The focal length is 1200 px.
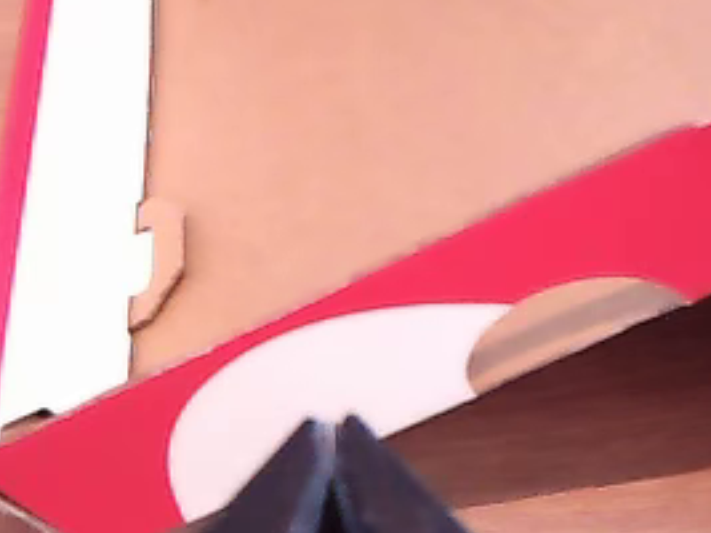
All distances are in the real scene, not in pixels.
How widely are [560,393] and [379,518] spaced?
20.0cm

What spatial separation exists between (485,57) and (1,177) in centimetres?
11.7

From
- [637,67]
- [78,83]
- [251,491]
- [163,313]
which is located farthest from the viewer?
[78,83]

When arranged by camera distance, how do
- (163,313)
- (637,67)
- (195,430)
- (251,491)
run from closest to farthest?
(251,491) < (195,430) < (637,67) < (163,313)

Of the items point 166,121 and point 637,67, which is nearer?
point 637,67

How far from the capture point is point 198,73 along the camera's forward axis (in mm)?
349

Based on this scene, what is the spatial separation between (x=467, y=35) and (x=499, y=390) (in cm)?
8.8

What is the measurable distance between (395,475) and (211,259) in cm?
17.7

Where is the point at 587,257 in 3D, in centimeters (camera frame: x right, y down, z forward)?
(3.8, -0.2, 19.8)

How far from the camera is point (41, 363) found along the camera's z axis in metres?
0.251

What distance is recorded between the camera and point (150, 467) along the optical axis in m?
0.227

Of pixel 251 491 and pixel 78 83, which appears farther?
pixel 78 83

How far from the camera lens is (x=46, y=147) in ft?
0.971

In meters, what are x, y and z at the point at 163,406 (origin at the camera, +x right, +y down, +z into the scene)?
(-0.034, 0.025, 0.214)

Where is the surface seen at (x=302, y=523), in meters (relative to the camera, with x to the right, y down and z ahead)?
(-0.005, 0.023, 0.107)

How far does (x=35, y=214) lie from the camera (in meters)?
0.278

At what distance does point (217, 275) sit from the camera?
0.283m

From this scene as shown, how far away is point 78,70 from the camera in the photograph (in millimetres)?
329

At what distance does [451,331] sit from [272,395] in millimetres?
34

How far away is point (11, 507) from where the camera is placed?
9.07 inches

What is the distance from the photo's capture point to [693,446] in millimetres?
290

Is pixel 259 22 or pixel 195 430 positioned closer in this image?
pixel 195 430

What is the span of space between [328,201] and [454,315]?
0.082m
